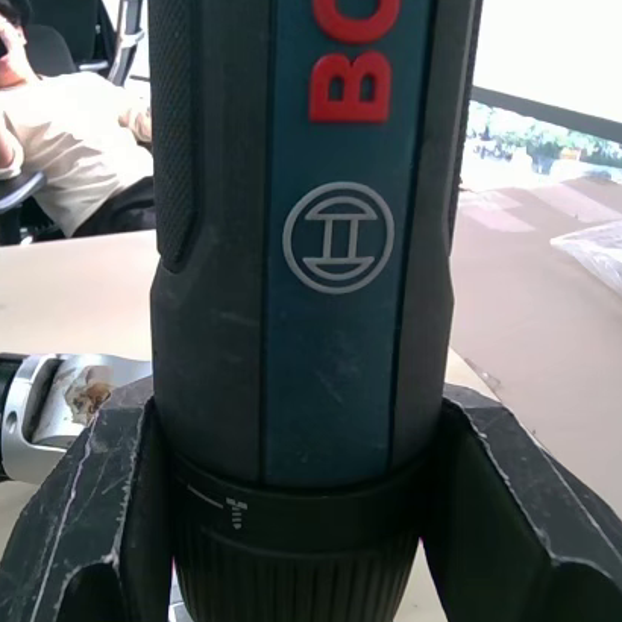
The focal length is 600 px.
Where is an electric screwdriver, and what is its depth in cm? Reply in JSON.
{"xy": [313, 82], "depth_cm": 5.7}
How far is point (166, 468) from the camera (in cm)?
8.0
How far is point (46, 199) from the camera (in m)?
1.339
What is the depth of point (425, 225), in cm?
6.4
